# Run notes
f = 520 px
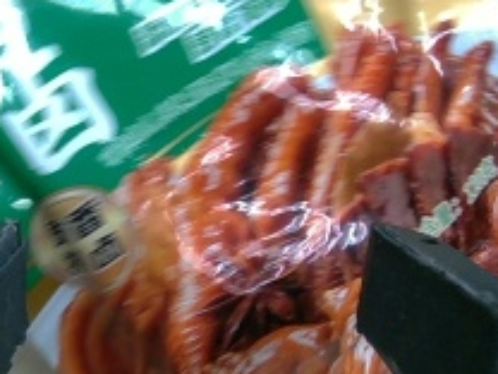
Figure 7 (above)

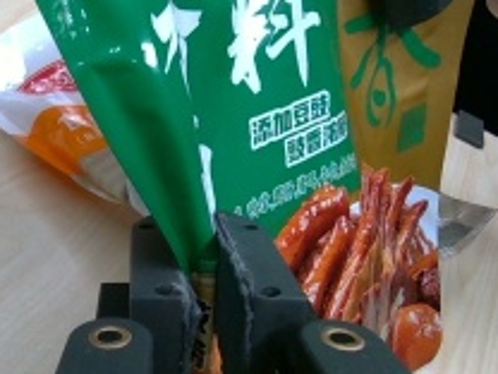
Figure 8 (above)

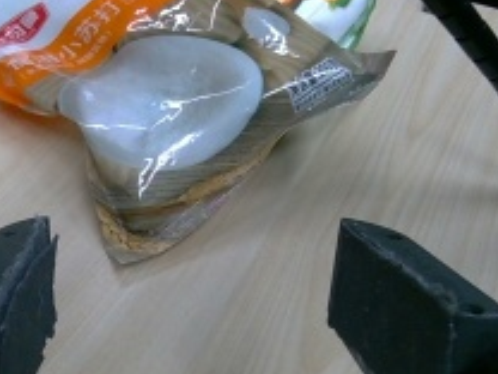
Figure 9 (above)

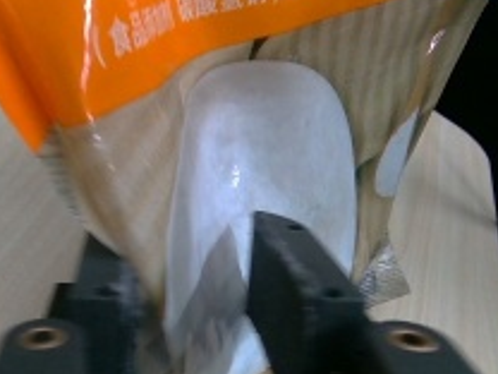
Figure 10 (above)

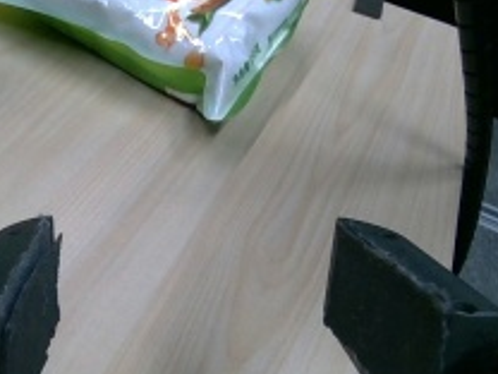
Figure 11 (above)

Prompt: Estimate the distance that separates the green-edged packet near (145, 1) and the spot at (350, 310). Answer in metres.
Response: approx. 0.212 m

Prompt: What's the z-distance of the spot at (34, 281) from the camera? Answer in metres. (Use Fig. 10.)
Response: approx. 0.145 m

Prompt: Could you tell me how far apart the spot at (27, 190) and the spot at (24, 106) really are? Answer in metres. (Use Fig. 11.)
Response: approx. 0.057 m

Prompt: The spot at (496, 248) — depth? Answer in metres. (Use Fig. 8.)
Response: approx. 0.321 m

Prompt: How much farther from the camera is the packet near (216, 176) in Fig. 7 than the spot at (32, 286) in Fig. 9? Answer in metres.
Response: 0.056 m

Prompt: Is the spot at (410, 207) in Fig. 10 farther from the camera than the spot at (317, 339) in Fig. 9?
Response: yep

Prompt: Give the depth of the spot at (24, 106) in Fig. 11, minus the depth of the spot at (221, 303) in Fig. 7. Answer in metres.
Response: 0.112 m

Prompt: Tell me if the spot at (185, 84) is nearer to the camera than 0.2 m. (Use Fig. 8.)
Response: yep

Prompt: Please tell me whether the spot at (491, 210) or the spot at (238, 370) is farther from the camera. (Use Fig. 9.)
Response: the spot at (491, 210)

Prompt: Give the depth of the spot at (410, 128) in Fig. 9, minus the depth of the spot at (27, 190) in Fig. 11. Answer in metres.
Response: 0.097 m

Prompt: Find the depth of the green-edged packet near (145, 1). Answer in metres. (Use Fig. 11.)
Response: approx. 0.261 m

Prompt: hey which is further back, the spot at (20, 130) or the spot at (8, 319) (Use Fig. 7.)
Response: the spot at (20, 130)

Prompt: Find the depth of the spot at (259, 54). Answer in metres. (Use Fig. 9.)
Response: approx. 0.246 m

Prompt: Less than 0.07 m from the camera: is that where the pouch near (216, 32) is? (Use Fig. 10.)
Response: nope

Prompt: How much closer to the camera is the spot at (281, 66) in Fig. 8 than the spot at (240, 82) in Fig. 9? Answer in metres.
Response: 0.107 m

